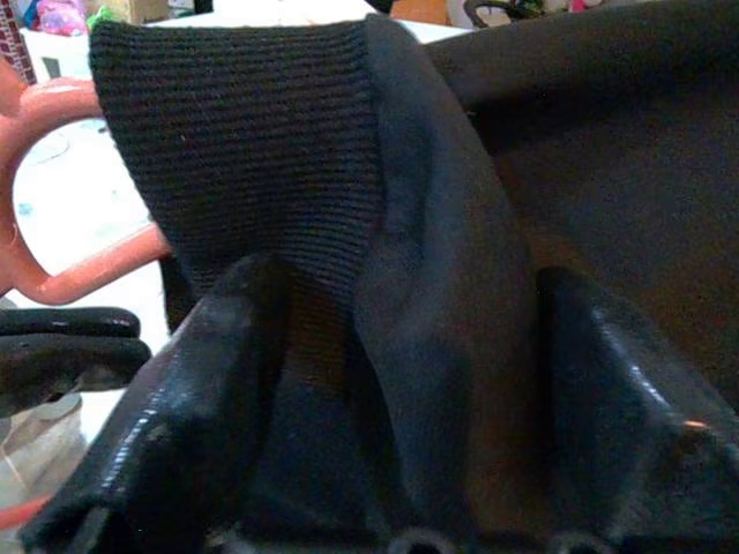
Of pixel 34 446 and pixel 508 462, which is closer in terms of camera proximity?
pixel 508 462

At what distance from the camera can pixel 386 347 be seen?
78 mm

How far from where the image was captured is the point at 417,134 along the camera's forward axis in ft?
0.27

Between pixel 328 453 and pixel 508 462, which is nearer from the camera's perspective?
pixel 508 462

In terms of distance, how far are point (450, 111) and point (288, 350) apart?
0.06 m

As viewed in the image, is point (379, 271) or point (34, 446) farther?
point (34, 446)

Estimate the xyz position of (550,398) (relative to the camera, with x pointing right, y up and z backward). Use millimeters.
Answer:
(31, -22, -81)

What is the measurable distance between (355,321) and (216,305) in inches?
1.04

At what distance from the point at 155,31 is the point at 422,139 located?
5.5 centimetres

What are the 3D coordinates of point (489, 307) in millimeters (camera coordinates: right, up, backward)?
(19, -6, -75)

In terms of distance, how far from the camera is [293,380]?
10.3 centimetres

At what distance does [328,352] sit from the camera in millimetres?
101

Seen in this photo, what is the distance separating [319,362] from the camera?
102mm

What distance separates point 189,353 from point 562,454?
0.202ft

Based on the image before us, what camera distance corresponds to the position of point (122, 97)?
0.252 ft

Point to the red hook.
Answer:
(45, 196)

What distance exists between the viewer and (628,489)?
0.198ft

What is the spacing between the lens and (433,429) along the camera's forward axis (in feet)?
0.24
